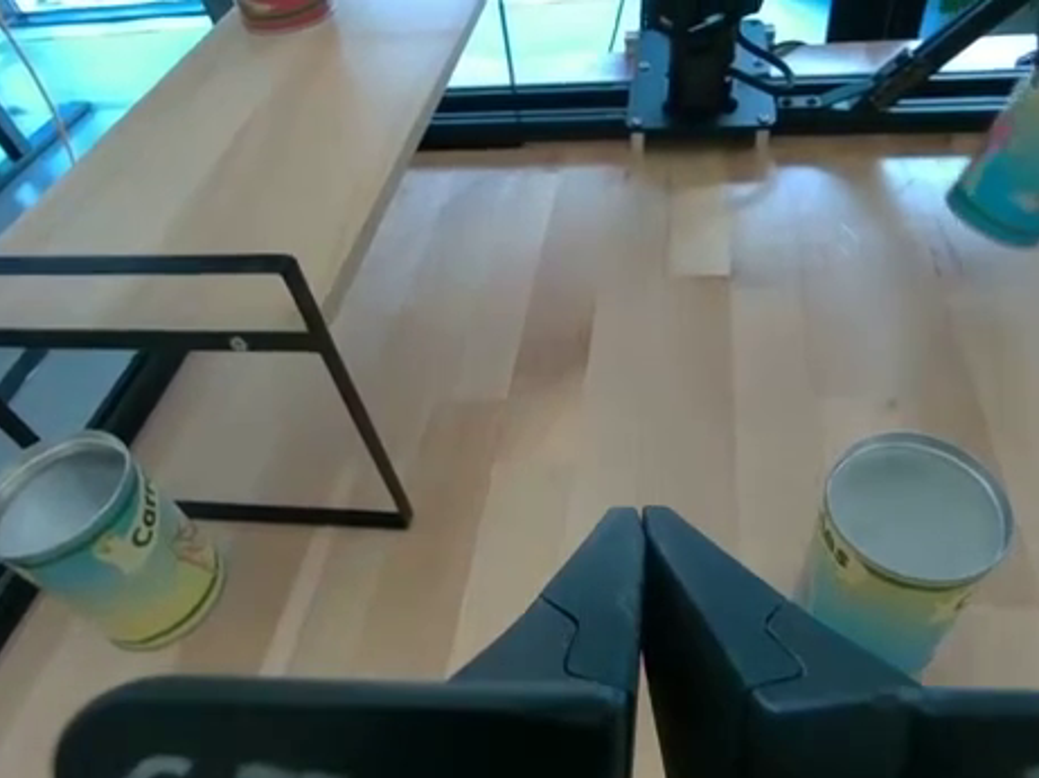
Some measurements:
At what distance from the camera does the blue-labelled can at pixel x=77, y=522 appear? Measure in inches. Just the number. 12.7
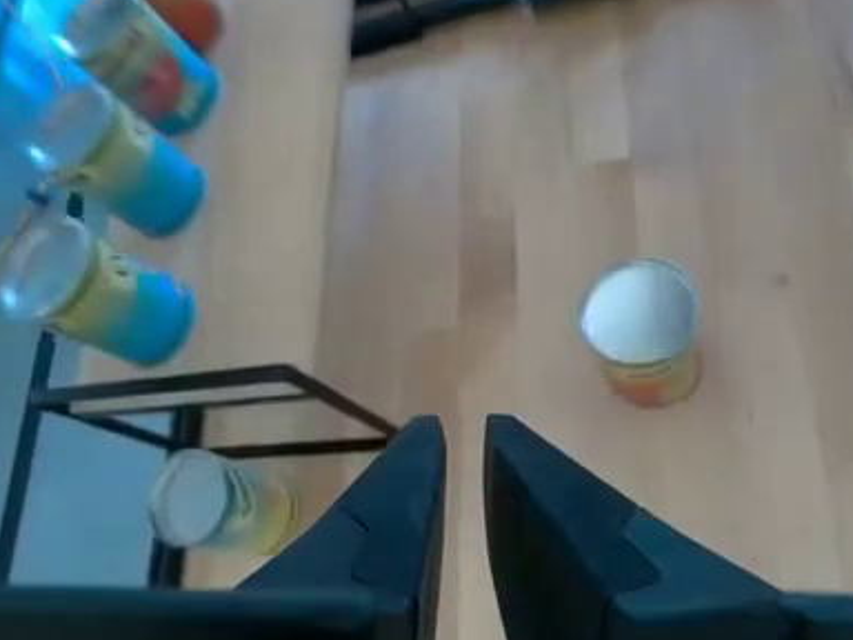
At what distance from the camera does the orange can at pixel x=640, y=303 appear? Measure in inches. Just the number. 16.5
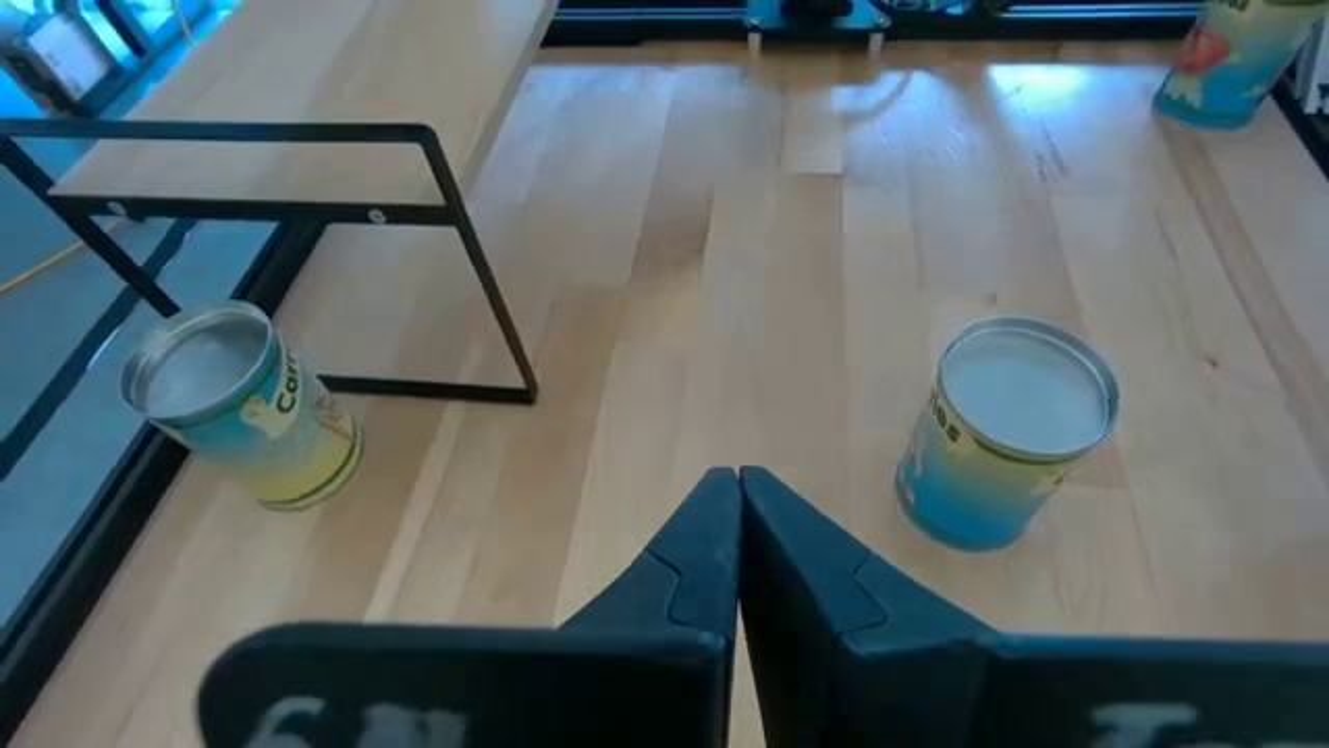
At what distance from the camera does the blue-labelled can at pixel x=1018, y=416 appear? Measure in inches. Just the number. 10.4
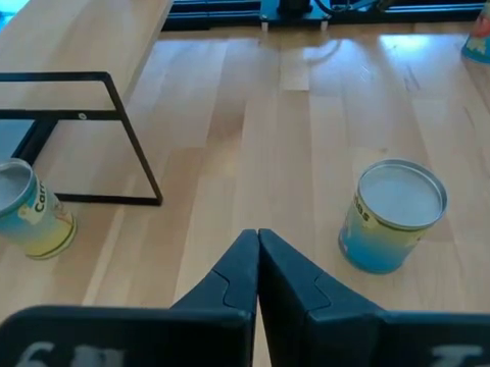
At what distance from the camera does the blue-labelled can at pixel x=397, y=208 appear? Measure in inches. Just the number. 10.4
